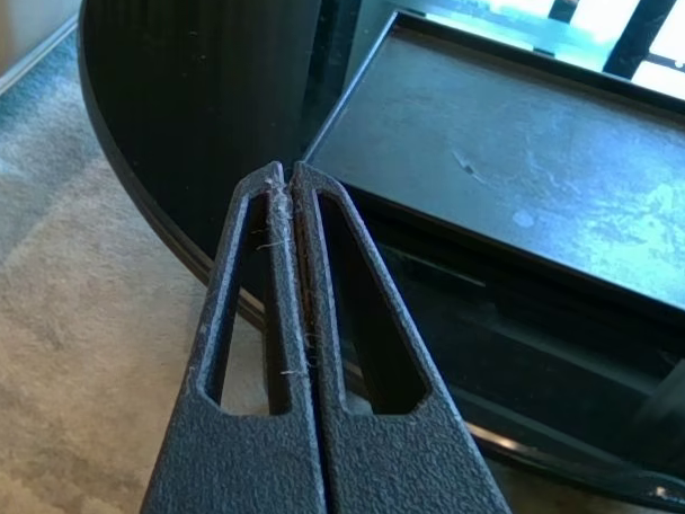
estimated depth of the black tray seen at (575,173) - 59 cm.
estimated depth of the surface at (70,427) - 84 cm.
estimated depth of the surface at (153,74) - 59 cm.
estimated depth of the surface at (89,391) - 88 cm.
estimated depth of the surface at (587,391) - 47 cm.
estimated depth of the surface at (626,230) - 56 cm.
nearer the camera, the surface at (44,17) or the surface at (129,5) - The surface at (129,5).
d(the surface at (153,74), the black tray seen at (575,173)) - 34 cm.
